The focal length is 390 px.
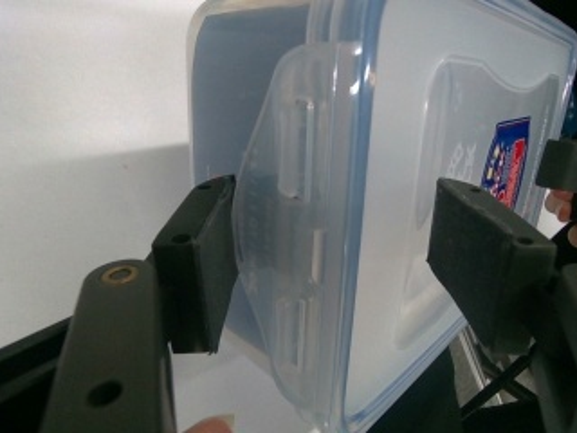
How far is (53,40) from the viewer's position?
0.150 meters

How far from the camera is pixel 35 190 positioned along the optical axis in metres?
0.132

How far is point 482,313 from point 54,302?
0.123 m

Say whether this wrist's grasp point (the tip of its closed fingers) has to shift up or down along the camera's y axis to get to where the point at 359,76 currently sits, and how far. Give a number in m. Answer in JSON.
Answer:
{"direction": "up", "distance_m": 0.025}

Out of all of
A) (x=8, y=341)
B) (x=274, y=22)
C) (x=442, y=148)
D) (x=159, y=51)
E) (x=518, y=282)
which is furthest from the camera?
(x=159, y=51)

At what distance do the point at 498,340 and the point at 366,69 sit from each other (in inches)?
2.51

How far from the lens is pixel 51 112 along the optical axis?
142 mm

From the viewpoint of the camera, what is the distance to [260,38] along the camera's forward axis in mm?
99

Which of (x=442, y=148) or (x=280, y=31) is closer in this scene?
(x=280, y=31)

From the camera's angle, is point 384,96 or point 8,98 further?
point 8,98

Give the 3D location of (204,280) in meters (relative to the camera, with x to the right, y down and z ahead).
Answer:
(-0.017, 0.013, 0.080)

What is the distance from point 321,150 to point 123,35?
127mm

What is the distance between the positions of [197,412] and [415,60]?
13.5 cm

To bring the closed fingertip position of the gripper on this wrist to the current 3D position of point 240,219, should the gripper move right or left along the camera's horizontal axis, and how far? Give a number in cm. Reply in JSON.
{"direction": "left", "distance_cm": 2.4}

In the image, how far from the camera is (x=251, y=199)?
0.104 m

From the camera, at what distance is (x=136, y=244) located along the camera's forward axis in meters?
0.146

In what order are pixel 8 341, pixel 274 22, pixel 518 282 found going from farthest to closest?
pixel 8 341 > pixel 274 22 > pixel 518 282

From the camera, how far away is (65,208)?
0.445ft

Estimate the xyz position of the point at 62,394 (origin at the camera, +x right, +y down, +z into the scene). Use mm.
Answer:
(-29, 23, 51)

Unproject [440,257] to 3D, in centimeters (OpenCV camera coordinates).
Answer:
(4.0, 1.1, 10.0)

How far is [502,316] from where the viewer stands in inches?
3.04

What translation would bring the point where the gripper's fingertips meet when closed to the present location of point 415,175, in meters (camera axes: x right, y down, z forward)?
(0.030, -0.009, 0.017)

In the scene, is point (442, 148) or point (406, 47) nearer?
point (406, 47)

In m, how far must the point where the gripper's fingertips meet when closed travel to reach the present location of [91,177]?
0.089

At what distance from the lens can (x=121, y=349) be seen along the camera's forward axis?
0.191 ft

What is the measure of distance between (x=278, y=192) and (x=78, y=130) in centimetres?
9.2

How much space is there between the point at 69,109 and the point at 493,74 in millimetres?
168
